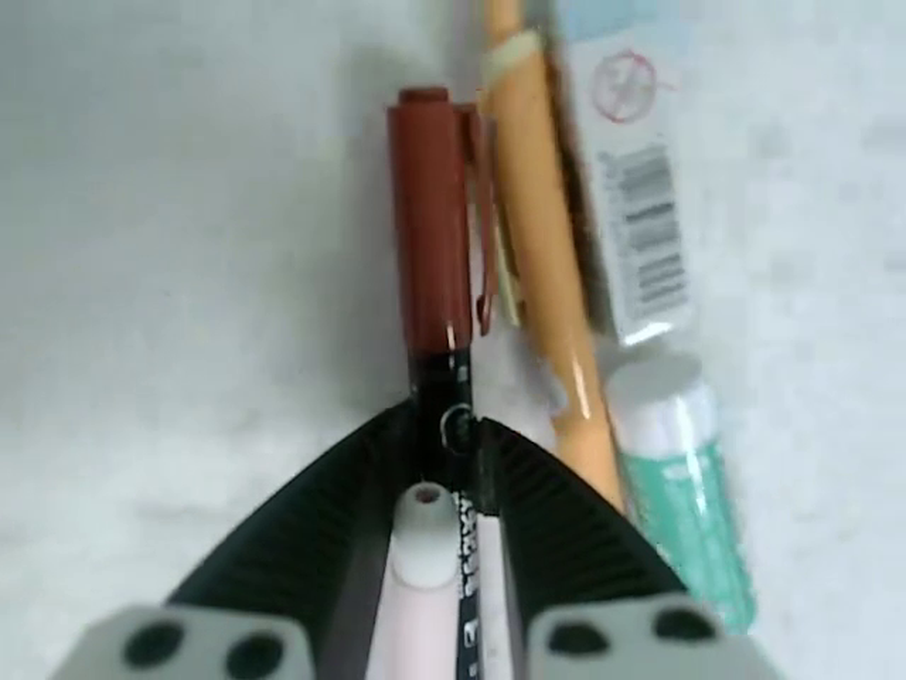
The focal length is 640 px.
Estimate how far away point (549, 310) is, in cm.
11.4
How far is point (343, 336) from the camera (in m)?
0.118
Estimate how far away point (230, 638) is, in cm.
7.5
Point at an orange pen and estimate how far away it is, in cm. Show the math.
Location: (530, 176)
Endpoints: (515, 261), (573, 251)
Apparent size = sqrt((573 - 515)^2 + (261 - 251)^2) = 59 px
True size ≈ 1.0 cm
Depth = focal length * true size / apparent size = 640 * 1.0 / 59 = 10.8 cm
